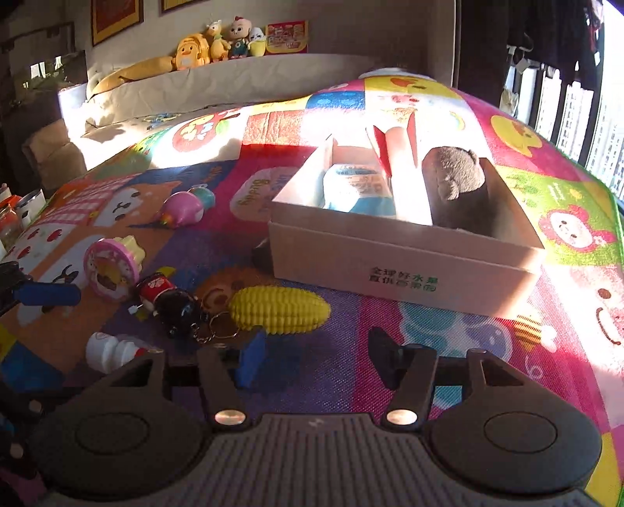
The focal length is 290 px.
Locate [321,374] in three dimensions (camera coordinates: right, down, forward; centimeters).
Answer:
(0.3, 6.8, 16.9)

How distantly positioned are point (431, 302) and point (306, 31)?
168.2 cm

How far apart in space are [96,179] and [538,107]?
13.763 ft

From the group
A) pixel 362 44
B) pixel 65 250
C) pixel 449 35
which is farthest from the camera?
pixel 362 44

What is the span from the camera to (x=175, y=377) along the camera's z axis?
0.250ft

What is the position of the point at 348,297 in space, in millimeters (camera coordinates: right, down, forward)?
(25, 25, 218)

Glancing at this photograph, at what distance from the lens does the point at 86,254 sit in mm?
190

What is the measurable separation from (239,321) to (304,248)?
0.222ft

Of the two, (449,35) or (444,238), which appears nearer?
(444,238)

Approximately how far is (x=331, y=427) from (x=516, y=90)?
4.15m

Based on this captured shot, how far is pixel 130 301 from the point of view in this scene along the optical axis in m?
0.21

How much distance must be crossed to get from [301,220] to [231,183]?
235 mm

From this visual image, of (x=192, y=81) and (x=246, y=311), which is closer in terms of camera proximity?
(x=246, y=311)

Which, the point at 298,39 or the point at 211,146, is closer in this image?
the point at 211,146

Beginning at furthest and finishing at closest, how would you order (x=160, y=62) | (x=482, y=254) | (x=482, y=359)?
(x=160, y=62) → (x=482, y=254) → (x=482, y=359)

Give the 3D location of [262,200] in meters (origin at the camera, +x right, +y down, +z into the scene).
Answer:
(-0.064, -0.077, 0.340)

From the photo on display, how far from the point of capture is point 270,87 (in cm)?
131.0

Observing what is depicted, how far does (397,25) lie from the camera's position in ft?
3.58

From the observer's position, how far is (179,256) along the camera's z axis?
25.8 centimetres

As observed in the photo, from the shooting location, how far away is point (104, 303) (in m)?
0.21

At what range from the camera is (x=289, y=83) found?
128.3 centimetres

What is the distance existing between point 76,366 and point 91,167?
5.113 ft

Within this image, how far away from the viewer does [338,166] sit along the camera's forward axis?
290 millimetres
